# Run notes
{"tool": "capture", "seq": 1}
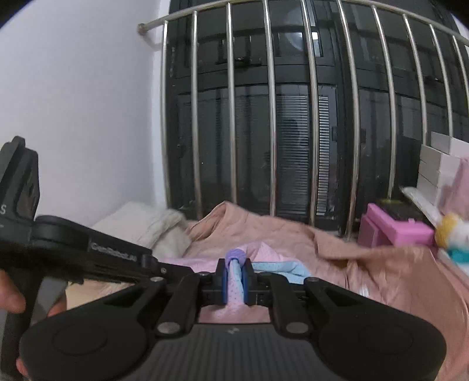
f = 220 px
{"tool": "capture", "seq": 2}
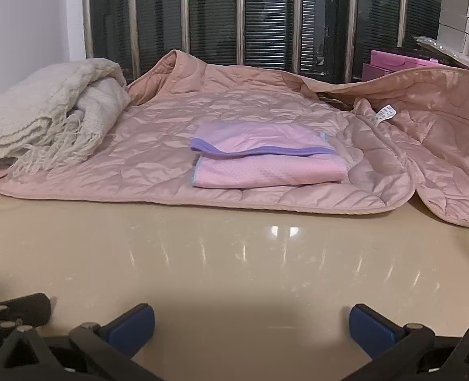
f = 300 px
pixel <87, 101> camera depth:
0.395m
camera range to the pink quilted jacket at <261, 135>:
0.291m
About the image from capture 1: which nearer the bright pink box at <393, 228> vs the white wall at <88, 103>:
The bright pink box
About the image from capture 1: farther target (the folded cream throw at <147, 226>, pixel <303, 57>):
Pixel <303, 57>
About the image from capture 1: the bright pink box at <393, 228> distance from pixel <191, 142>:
0.709m
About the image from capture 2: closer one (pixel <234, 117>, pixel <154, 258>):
Pixel <154, 258>
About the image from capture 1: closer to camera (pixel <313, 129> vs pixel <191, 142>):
Pixel <313, 129>
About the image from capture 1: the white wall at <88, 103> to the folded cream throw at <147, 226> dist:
0.457m
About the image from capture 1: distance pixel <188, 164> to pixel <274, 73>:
0.456m
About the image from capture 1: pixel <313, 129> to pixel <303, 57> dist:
0.265m
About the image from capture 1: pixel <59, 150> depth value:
0.447m
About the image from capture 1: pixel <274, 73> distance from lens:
0.577m
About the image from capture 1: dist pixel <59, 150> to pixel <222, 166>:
0.538m
